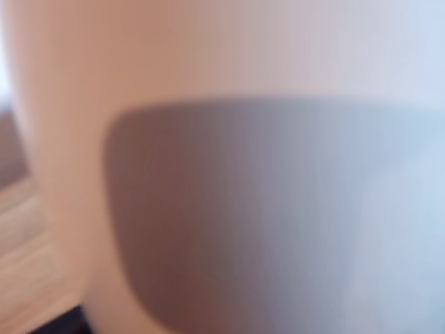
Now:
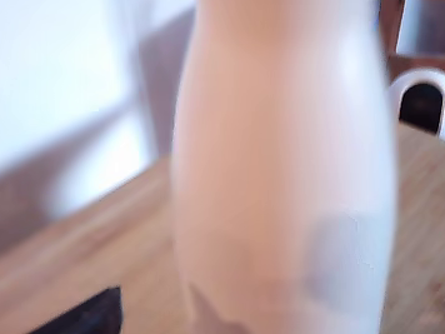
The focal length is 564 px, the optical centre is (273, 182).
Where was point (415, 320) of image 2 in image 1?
out of view
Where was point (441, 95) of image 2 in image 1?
out of view
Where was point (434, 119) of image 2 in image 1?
out of view
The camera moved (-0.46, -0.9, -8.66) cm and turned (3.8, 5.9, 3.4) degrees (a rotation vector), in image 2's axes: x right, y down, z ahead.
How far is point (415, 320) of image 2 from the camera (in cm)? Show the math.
Same point in image 1: out of view, so can't triangulate
Estimated depth ≈ 31.8 cm
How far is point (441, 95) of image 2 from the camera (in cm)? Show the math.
Same point in image 1: out of view, so can't triangulate
Estimated depth ≈ 58.6 cm
